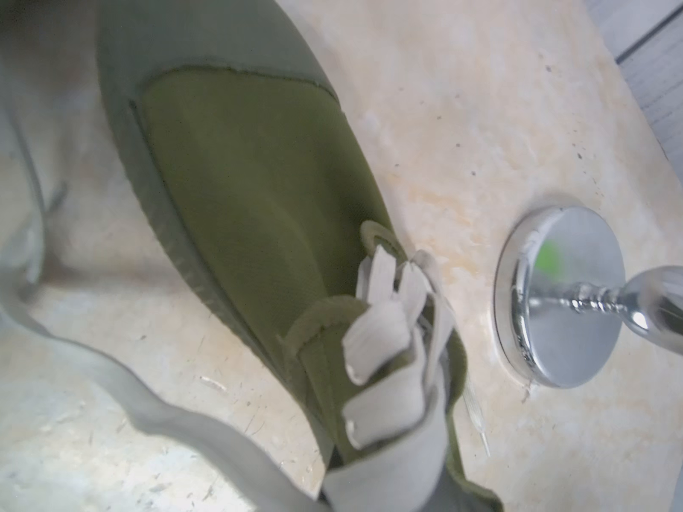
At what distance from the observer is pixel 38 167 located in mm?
122

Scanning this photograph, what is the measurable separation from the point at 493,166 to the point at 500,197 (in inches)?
0.91

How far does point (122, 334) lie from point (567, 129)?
0.36m

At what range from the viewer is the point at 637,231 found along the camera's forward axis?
305 millimetres

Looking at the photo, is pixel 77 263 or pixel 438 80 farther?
pixel 438 80

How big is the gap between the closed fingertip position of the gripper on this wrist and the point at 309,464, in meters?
0.09

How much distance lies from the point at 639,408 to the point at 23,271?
1.745 ft

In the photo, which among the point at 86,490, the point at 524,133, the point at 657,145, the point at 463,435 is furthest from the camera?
the point at 657,145

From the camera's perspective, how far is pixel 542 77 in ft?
0.80

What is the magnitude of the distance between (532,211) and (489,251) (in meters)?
0.06

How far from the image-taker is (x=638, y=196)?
1.000ft

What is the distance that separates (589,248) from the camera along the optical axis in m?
0.23

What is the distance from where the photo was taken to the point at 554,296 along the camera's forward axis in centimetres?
21.2

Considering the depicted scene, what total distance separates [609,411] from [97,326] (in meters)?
0.44

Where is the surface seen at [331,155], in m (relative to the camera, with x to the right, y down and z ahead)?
(-0.004, -0.047, 0.147)

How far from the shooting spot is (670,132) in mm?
313

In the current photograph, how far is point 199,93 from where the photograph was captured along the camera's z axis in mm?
122

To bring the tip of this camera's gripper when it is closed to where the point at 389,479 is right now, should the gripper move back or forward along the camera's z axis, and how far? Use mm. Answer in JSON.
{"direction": "back", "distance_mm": 29}

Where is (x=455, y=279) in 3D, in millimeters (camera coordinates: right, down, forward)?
(83, 17, 206)

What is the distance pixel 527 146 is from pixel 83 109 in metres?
0.29

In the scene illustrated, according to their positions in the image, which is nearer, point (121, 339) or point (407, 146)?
point (121, 339)

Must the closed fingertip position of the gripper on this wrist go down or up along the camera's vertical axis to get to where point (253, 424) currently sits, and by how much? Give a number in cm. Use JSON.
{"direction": "down", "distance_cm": 3.0}

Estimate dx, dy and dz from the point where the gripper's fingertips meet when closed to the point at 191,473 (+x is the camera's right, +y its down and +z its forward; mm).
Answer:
(-77, 47, 47)

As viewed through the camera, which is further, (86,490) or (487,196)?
(487,196)

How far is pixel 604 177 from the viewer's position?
0.919ft

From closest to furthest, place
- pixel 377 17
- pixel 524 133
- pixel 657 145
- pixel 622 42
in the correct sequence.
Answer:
pixel 377 17, pixel 524 133, pixel 622 42, pixel 657 145

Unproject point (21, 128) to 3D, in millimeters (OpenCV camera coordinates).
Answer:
(-128, -48, 121)
